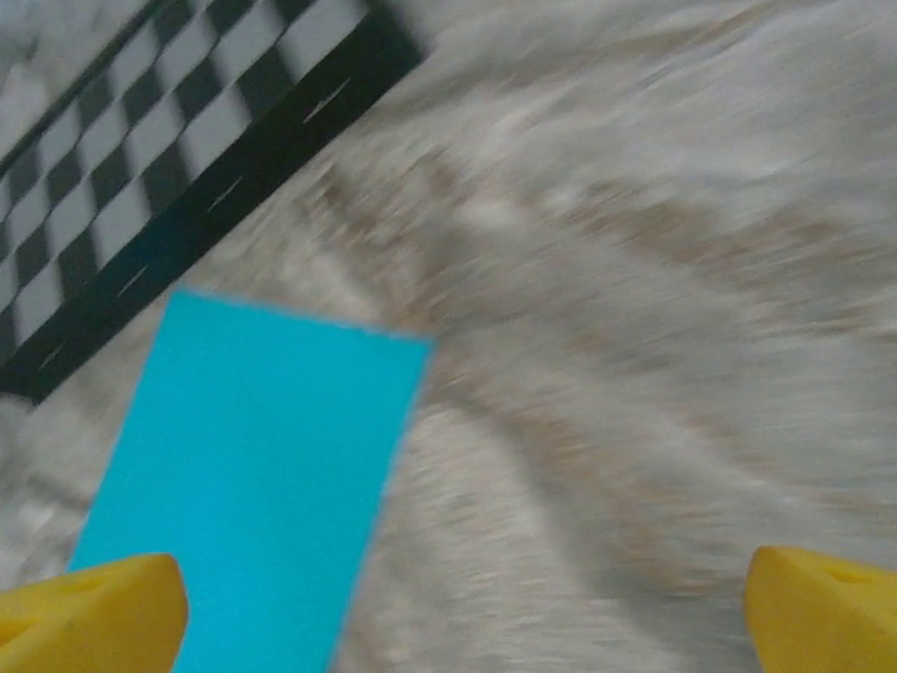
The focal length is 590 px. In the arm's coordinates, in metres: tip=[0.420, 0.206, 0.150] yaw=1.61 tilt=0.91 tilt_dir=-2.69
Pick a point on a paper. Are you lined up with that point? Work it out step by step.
Paper: pixel (251, 509)
Going straight down, the gripper lands at: (635, 577)
Error right in the image ~ -0.182 m
Error up in the image ~ 0.034 m
Image right, in the arm's axes = (cos(yaw), sin(yaw)) = (cos(1.61), sin(1.61)) = (-0.039, 0.999)
Image up, in the arm's axes = (-sin(yaw), cos(yaw)) = (-0.999, -0.039)
Move = error right * image right + error up * image up = -0.182 * (-0.039, 0.999) + 0.034 * (-0.999, -0.039) = (-0.027, -0.183) m
Target = tip + move = (0.420, 0.206) + (-0.027, -0.183) = (0.393, 0.023) m
Distance to move = sqrt((-0.027)**2 + (-0.183)**2) = 0.185 m
Lined up (within 0.02 m)? 0.185 >= 0.02, so no
